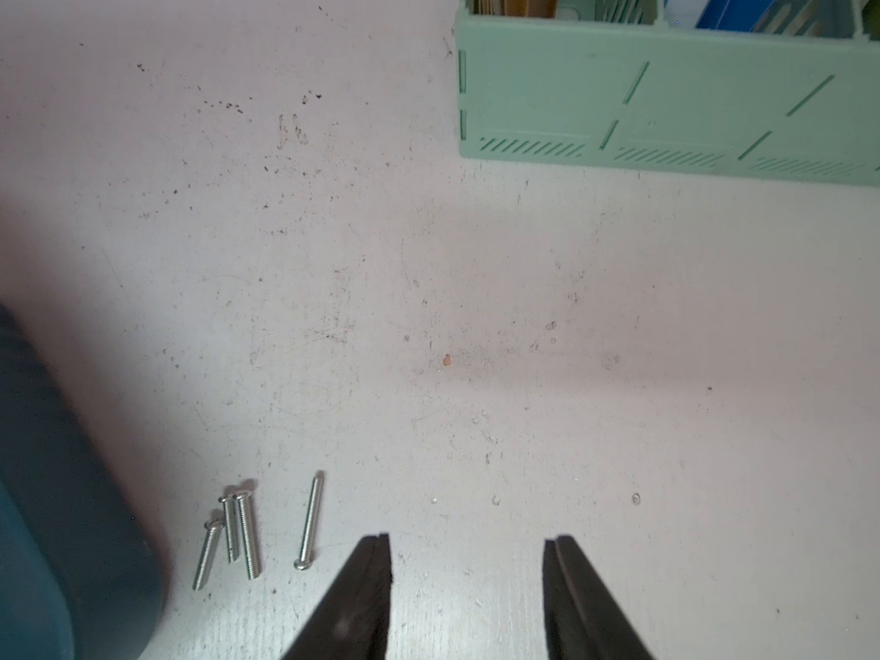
Would you say the mint green file organizer at column 724, row 105 is less than 520 millimeters from the gripper's fingertips?
A) Yes B) No
-> A
